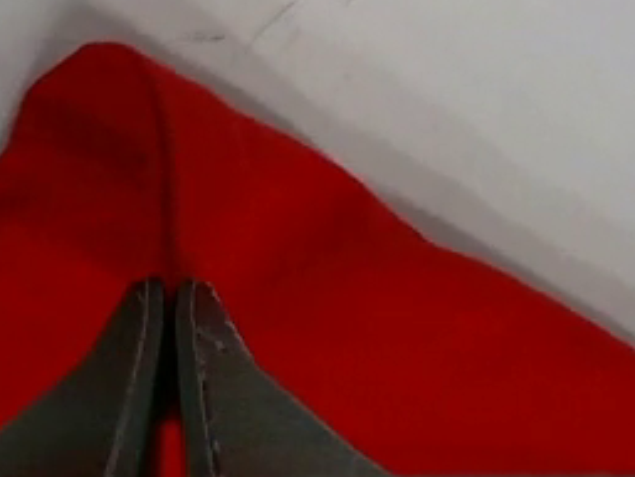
Judging by eye, the red cloth @ (374, 325) is 250 millimetres from the camera.
From where the picture was taken, the spot at pixel (418, 295) is about 255 millimetres away.
Looking through the camera, the spot at pixel (60, 30) is about 180 millimetres away.
The z-distance from the camera to the spot at pixel (399, 334) is 256 millimetres.
The depth at the spot at pixel (606, 60) is 280 millimetres.
Of the two, the spot at pixel (327, 315) and the spot at pixel (193, 6), the farther is the spot at pixel (327, 315).
The actual distance between the red cloth @ (374, 325) and the spot at pixel (327, 315) is close to 15 millimetres.
